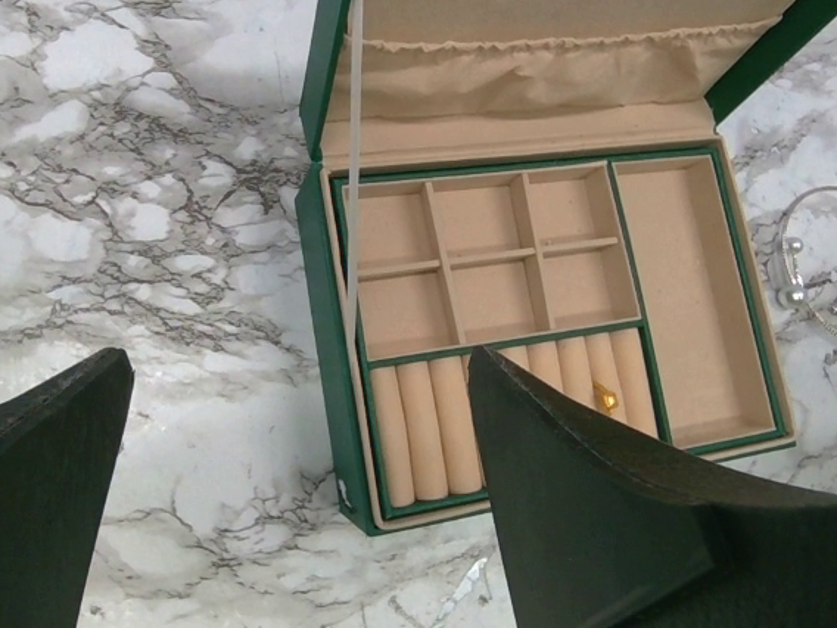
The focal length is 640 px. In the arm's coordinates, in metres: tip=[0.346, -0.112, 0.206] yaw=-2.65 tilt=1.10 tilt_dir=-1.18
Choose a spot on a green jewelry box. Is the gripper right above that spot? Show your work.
Green jewelry box: pixel (554, 74)
Spot straight below the gripper: (241, 397)
Error right in the image ~ 0.131 m
Error up in the image ~ 0.140 m
Image right, in the arm's axes = (cos(yaw), sin(yaw)) = (cos(-2.65), sin(-2.65)) = (-0.882, -0.472)
Image up, in the arm's axes = (-sin(yaw), cos(yaw)) = (0.472, -0.882)
Move = error right * image right + error up * image up = 0.131 * (-0.882, -0.472) + 0.140 * (0.472, -0.882) = (-0.049, -0.185) m
Goal = tip + move = (0.346, -0.112) + (-0.049, -0.185) = (0.297, -0.297) m
Distance to move = sqrt((-0.049)**2 + (-0.185)**2) = 0.191 m
Lined up (within 0.02 m)? 0.191 >= 0.02, so no
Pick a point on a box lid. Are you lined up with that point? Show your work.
Box lid: pixel (545, 16)
Spot straight below the gripper: (241, 397)
Error right in the image ~ 0.113 m
Error up in the image ~ 0.150 m
Image right, in the arm's axes = (cos(yaw), sin(yaw)) = (cos(-2.65), sin(-2.65)) = (-0.882, -0.472)
Image up, in the arm's axes = (-sin(yaw), cos(yaw)) = (0.472, -0.882)
Move = error right * image right + error up * image up = 0.113 * (-0.882, -0.472) + 0.150 * (0.472, -0.882) = (-0.029, -0.186) m
Goal = tip + move = (0.346, -0.112) + (-0.029, -0.186) = (0.317, -0.298) m
Distance to move = sqrt((-0.029)**2 + (-0.186)**2) = 0.188 m
Lined up (within 0.02 m)? 0.188 >= 0.02, so no
